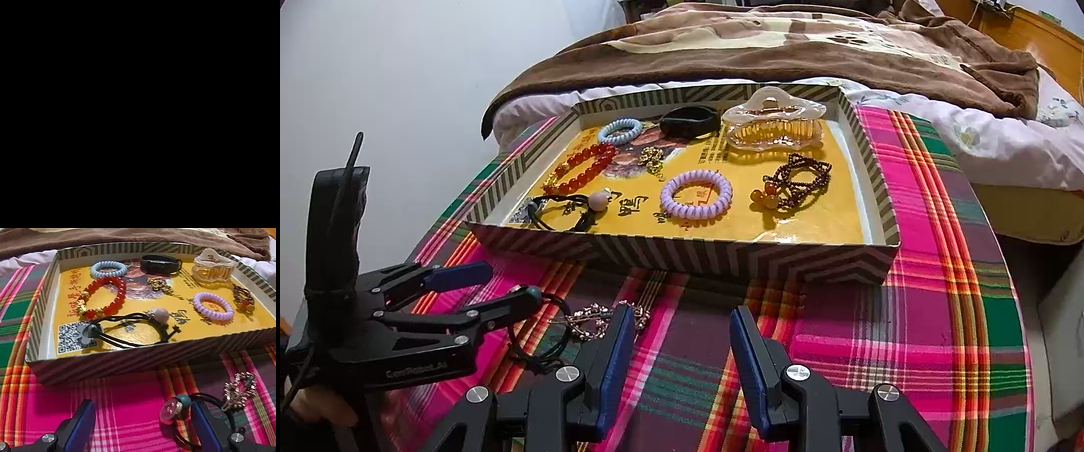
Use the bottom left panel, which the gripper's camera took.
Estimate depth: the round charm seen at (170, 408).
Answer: around 111 mm
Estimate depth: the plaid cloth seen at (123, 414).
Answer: around 119 mm
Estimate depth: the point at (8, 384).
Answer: around 124 mm
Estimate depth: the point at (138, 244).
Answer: around 277 mm
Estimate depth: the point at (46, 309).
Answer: around 167 mm
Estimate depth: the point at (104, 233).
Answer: around 572 mm
